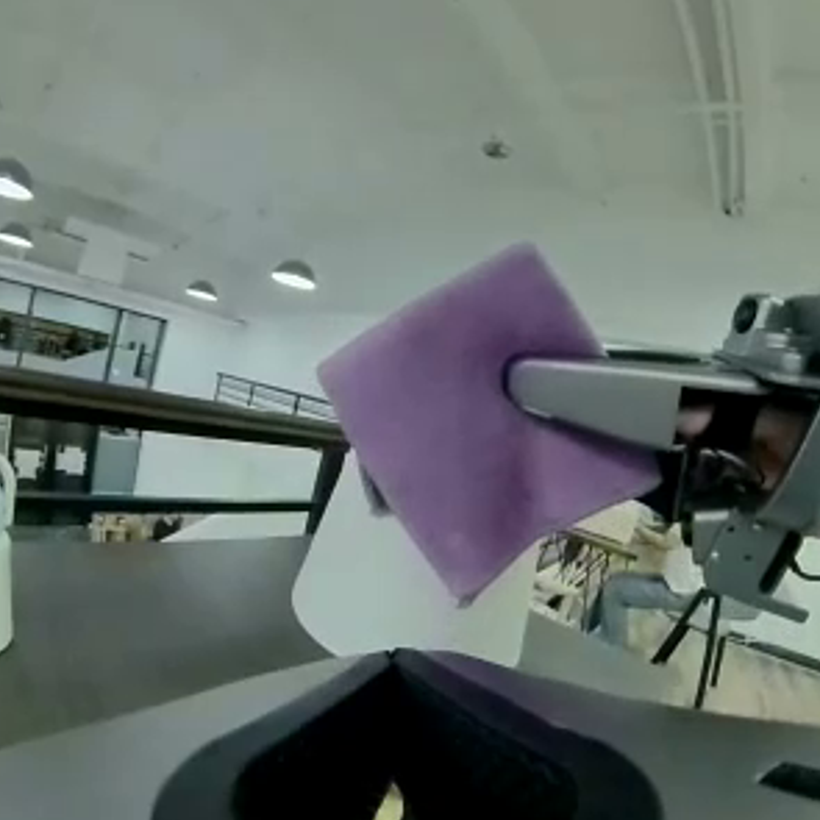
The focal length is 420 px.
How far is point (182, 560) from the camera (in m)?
0.680
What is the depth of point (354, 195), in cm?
430.8
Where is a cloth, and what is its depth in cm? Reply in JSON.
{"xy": [476, 482], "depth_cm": 19.7}
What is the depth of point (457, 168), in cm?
354.3
